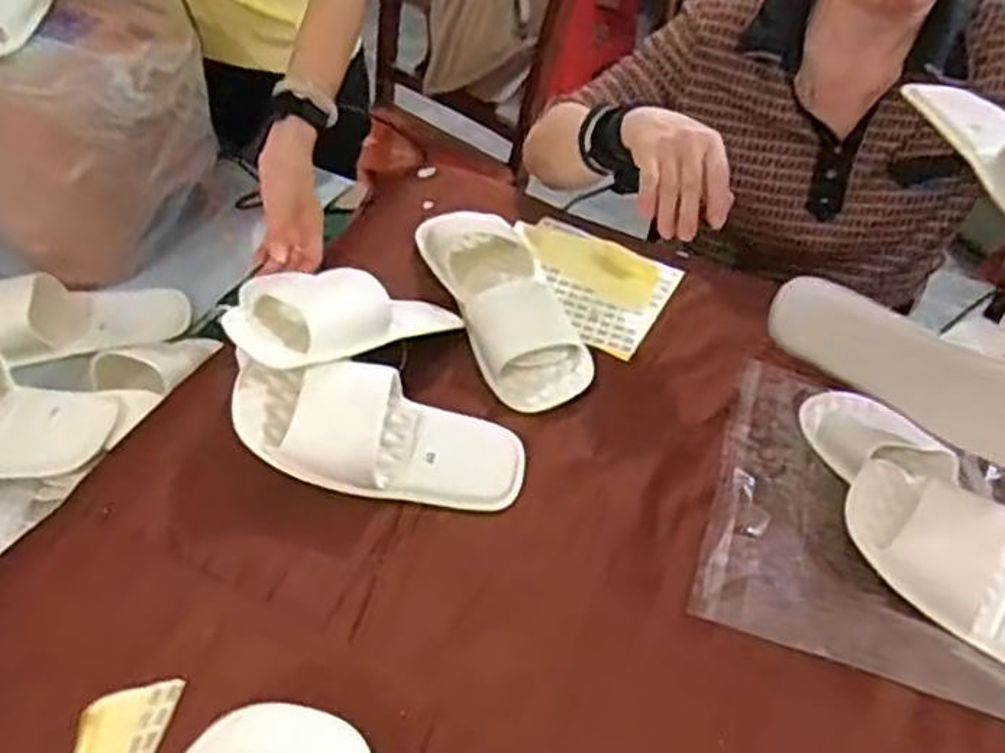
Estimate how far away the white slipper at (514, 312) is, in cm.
88.6
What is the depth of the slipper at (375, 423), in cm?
73.1
